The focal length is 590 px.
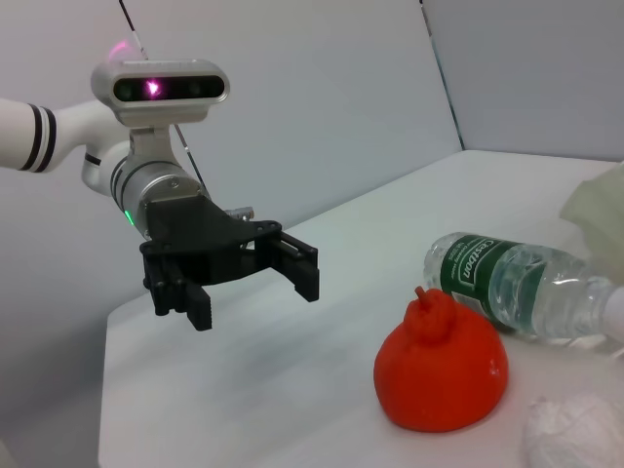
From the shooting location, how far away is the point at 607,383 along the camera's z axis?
0.346 metres

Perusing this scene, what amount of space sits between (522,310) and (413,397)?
0.096 metres

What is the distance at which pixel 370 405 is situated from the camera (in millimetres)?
410

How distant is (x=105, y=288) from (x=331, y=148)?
39.2 centimetres

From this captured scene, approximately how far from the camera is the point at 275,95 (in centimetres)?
86.4

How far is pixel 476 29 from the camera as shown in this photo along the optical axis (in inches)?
31.36

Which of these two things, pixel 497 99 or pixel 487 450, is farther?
pixel 497 99

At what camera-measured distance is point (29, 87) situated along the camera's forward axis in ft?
2.531

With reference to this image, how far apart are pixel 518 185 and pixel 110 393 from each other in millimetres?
509

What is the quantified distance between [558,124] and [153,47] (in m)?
0.535

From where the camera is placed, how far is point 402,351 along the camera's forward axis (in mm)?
363

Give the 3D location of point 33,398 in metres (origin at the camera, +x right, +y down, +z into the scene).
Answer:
(-0.412, 0.236, 0.863)

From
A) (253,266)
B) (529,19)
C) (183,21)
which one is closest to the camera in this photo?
(253,266)

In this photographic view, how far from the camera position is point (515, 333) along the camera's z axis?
42.7 cm

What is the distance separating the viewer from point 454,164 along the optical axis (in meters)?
0.903

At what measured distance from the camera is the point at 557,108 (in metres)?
0.721

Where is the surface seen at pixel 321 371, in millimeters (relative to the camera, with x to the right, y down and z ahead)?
(2, 109, 474)

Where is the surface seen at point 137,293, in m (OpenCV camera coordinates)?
(-0.265, 0.086, 0.869)

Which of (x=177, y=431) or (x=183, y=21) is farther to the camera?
(x=183, y=21)

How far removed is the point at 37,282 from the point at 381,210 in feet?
1.595

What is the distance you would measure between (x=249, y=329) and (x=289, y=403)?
0.541 feet

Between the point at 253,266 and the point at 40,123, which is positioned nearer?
the point at 253,266

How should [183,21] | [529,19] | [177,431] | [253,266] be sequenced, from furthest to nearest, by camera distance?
[183,21] → [529,19] → [177,431] → [253,266]
